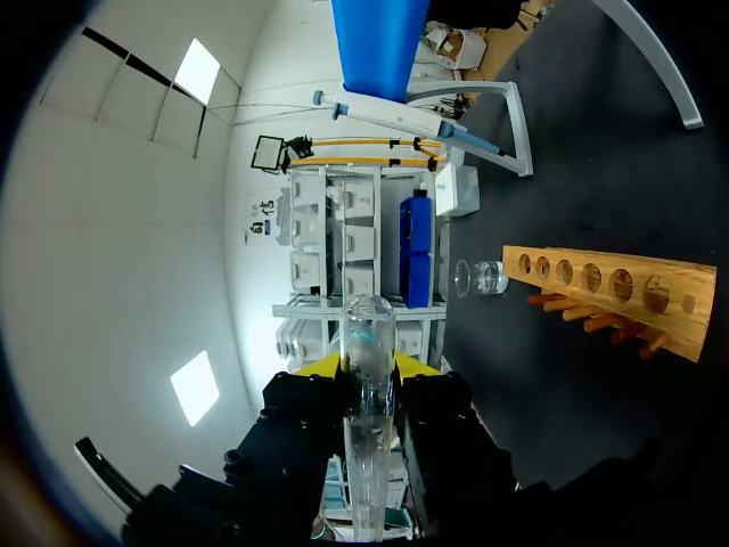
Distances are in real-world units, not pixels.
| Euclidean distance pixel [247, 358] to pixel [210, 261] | 1.27 meters |
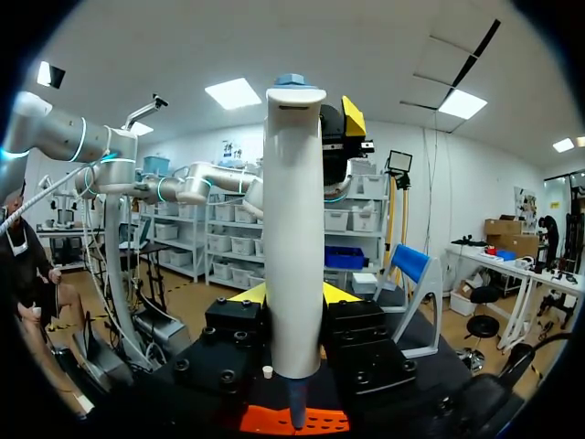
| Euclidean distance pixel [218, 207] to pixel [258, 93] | 1.63 meters |
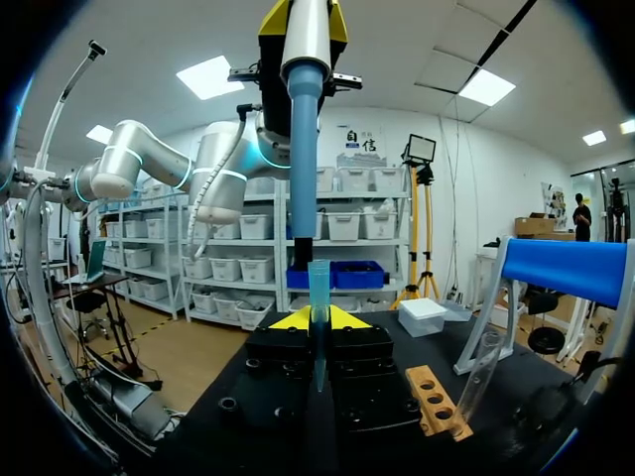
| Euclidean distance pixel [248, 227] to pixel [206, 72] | 1.68 meters |
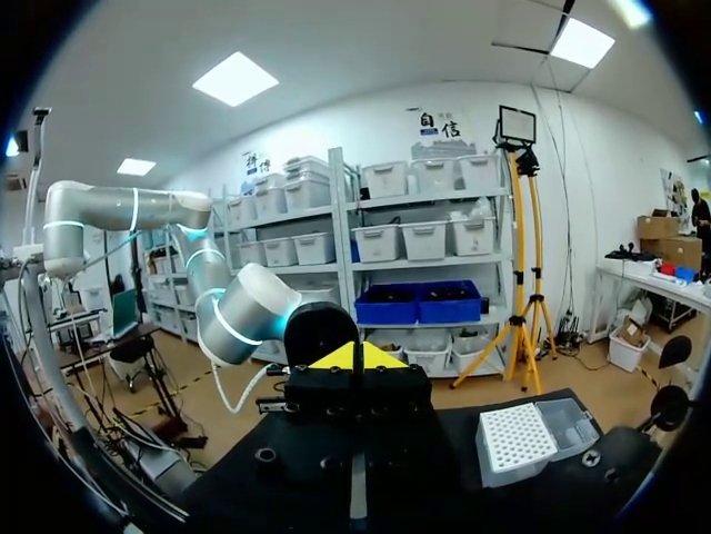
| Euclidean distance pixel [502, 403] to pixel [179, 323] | 3.48 meters |
